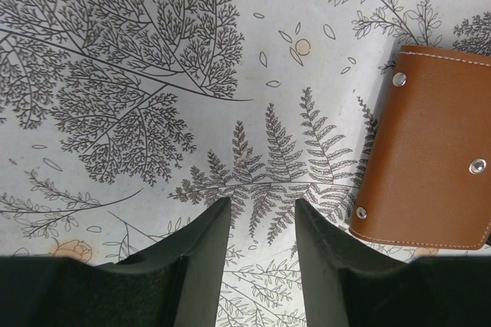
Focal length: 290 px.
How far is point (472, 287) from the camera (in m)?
0.03
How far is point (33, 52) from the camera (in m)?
0.12
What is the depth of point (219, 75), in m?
0.14
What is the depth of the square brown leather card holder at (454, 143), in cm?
15.1
